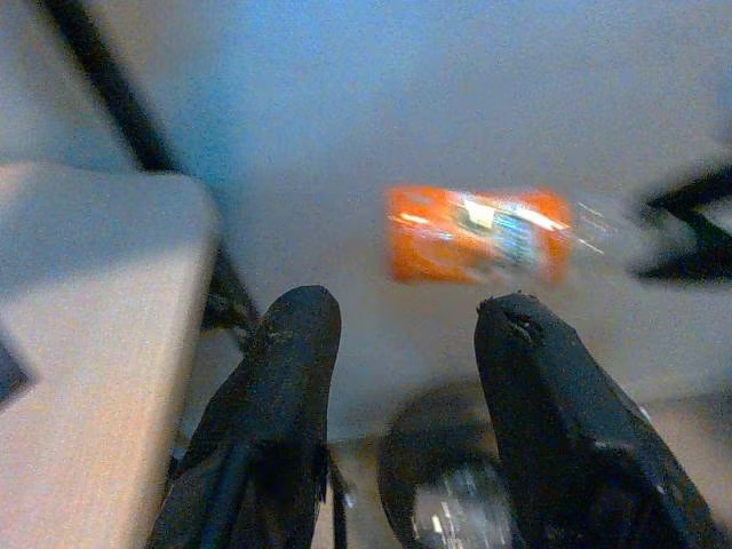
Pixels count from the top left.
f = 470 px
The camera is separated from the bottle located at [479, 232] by 23.4 centimetres.
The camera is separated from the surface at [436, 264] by 23.5 centimetres.
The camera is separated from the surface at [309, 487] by 6.9 centimetres.
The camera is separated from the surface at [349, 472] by 75.9 centimetres.
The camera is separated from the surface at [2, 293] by 22.7 centimetres.
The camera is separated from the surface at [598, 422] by 6.1 centimetres.
